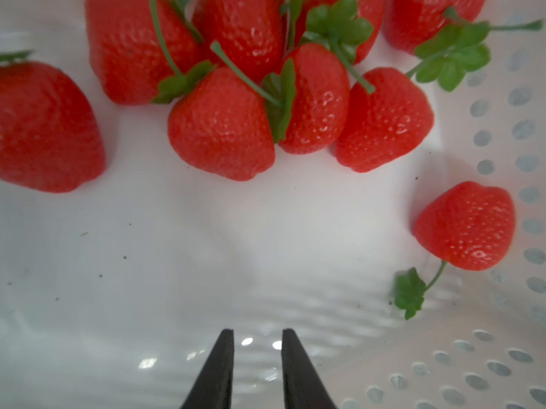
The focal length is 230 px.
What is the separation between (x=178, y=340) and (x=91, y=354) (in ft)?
0.13

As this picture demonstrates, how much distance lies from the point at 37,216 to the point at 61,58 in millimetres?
64

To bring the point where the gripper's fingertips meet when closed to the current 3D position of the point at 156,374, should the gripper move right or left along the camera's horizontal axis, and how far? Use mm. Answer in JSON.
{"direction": "left", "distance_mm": 52}

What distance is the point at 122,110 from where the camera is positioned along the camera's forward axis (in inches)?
3.93

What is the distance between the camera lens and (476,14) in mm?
103

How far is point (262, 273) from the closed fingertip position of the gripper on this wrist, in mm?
32

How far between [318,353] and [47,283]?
141mm

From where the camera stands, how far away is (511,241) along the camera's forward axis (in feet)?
0.41

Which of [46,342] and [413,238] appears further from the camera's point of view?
[413,238]

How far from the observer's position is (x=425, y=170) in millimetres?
144

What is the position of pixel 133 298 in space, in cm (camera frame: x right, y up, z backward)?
(-6.7, -4.2, -10.5)

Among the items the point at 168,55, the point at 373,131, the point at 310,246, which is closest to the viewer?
the point at 168,55

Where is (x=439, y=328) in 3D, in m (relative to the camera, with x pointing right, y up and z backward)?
(0.109, -0.077, -0.157)

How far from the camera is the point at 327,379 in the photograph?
5.32 inches

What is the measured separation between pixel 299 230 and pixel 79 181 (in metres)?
0.10

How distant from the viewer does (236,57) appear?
0.282ft

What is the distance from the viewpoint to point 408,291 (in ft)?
0.48

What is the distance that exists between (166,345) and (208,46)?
5.01 inches

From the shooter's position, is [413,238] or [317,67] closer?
[317,67]

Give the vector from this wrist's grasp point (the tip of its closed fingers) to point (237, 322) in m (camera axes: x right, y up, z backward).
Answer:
(-0.013, -0.007, -0.025)

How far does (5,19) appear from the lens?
85 mm

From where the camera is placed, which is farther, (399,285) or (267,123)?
(399,285)

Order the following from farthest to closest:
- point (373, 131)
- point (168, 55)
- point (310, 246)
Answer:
point (310, 246), point (373, 131), point (168, 55)

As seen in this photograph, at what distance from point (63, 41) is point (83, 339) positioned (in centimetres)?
12.4

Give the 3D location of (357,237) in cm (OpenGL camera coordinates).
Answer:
(4.8, -1.8, -13.6)

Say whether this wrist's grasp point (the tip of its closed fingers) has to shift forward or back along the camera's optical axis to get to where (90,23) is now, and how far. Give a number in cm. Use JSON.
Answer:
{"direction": "back", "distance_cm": 2.0}

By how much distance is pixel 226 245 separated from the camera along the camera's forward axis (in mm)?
116
